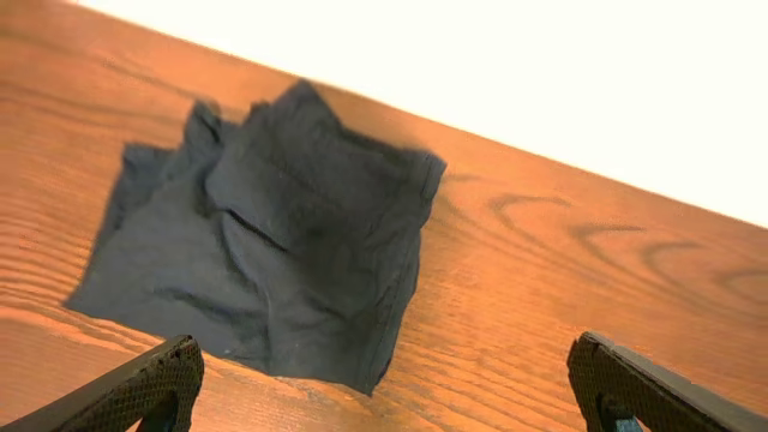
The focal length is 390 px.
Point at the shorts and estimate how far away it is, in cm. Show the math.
Position in the image: (276, 228)
Endpoints: (120, 172), (417, 270)
Size in pixels = sqrt((417 - 120)^2 + (270 - 172)^2) = 313 px
Actual size: about 31.7 cm
Depth = focal length * actual size / size in pixels = 390 * 31.7 / 313 = 39.5 cm
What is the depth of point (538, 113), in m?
0.460
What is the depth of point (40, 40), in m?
0.442
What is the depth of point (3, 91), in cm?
40.8
